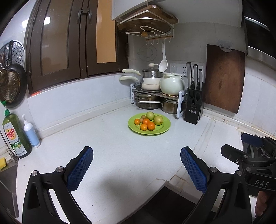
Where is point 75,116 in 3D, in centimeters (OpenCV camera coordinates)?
(-37.9, -0.3, 57.5)

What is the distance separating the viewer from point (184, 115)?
0.65 metres

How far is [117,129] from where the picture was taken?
53.2 centimetres

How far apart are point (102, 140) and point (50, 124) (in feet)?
1.18

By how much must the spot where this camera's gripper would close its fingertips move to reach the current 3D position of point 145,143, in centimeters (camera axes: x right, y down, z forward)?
(3.9, 7.5, 30.1)

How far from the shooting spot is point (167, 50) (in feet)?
2.21

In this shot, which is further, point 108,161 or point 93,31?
point 93,31

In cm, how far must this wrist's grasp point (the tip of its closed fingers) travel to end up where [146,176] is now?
21.7

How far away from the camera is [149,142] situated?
1.422ft

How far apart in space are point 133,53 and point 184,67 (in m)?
0.41

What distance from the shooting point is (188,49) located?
0.56 meters

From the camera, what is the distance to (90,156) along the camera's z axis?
0.10m

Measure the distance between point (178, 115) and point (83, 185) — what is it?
0.57 m

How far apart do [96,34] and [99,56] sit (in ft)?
0.57

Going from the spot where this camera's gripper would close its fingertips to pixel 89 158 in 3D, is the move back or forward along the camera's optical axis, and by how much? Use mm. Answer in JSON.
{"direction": "back", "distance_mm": 32}

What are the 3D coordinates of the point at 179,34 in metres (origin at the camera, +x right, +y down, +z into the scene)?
(0.308, -0.593, 0.547)

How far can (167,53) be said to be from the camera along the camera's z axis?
0.69 m

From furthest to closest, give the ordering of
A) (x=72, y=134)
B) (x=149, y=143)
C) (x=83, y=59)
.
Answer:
1. (x=83, y=59)
2. (x=72, y=134)
3. (x=149, y=143)

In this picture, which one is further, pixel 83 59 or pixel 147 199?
pixel 83 59

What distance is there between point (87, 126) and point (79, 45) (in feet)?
1.73

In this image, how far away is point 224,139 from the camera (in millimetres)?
398

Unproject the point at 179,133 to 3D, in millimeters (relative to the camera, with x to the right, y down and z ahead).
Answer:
(209, 80, 480)

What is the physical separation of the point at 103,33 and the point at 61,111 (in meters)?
0.62

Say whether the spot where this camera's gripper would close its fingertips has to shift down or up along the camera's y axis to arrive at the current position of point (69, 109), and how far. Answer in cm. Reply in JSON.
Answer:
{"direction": "up", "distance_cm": 7.9}

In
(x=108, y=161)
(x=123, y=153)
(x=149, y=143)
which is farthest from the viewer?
(x=149, y=143)

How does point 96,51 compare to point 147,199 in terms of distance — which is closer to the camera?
point 147,199

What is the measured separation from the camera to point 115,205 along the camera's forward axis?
7.78 inches
